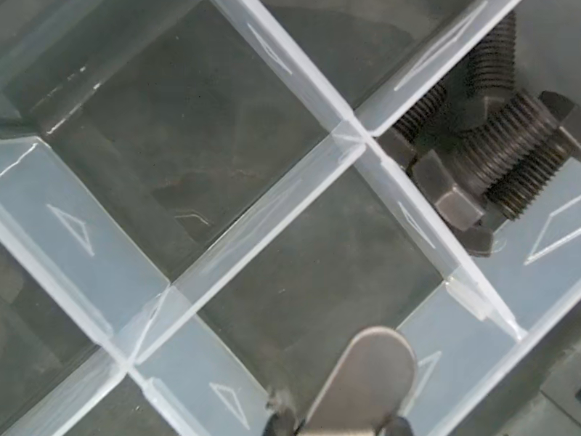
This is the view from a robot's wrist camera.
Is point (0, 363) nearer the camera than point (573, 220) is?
no
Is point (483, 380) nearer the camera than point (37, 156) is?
yes
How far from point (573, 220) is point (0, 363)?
about 18.2 cm
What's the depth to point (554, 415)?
about 17.7 cm
